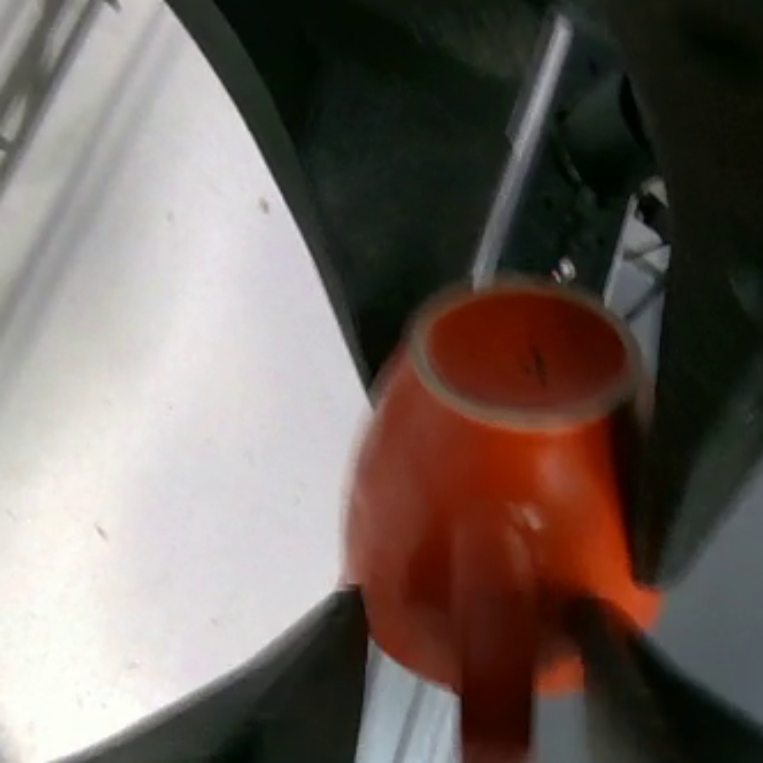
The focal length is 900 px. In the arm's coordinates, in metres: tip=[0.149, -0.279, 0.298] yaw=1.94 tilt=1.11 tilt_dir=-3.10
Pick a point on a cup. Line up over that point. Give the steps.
Cup: at (490, 499)
Spot straight below the gripper: (473, 611)
Error right in the image ≈ -0.006 m
Error up in the image ≈ 0.016 m
Image right, in the arm's axes = (cos(yaw), sin(yaw)) = (cos(1.94), sin(1.94)) = (-0.361, 0.933)
Image up, in the arm's axes = (-sin(yaw), cos(yaw)) = (-0.933, -0.361)
Move = error right × image right + error up × image up = -0.006 × (-0.361, 0.933) + 0.016 × (-0.933, -0.361) = (-0.013, -0.011) m
Target = tip + move = (0.149, -0.279) + (-0.013, -0.011) = (0.136, -0.290) m
Length of the move = √((-0.013)² + (-0.011)²) = 0.017 m
Lined up already (within 0.02 m)? 0.017 < 0.02, so yes
